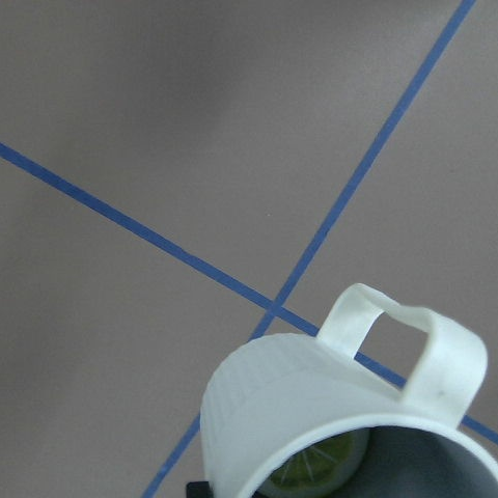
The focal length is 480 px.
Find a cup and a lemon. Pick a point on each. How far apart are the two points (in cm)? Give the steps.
Cup: at (306, 410), depth ~ 15.0 cm
Lemon: at (319, 469), depth ~ 21.8 cm
Difference in the image plane ~ 5.5 cm
Depth difference = 21.8 - 15.0 = 6.8 cm
Distance = sqrt(difference in the image plane**2 + depth difference**2) = sqrt(5.5**2 + 6.8**2) = 8.7 cm
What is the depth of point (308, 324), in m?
0.440
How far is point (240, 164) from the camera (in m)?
0.405
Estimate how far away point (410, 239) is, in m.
0.434
